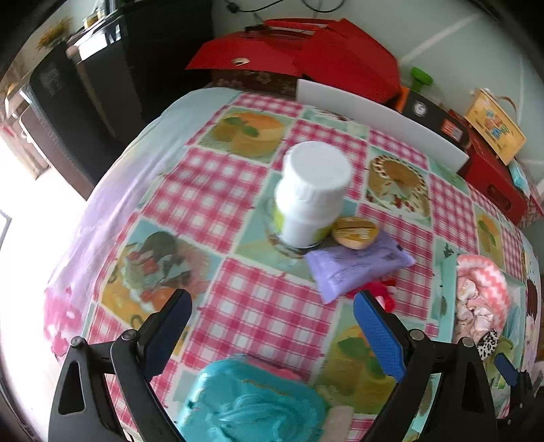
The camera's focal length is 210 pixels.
<question>Which is the far one, the white bottle at <313, 190> or the surface at <368, 259>?</question>
<answer>The surface at <368, 259></answer>
<question>The purple packet at <357, 269> is how far from the camera?</question>
<answer>18cm</answer>
<question>If I drew a straight line from the white bottle at <313, 190> to the surface at <368, 259>, how long would it be?</question>
<answer>10cm</answer>
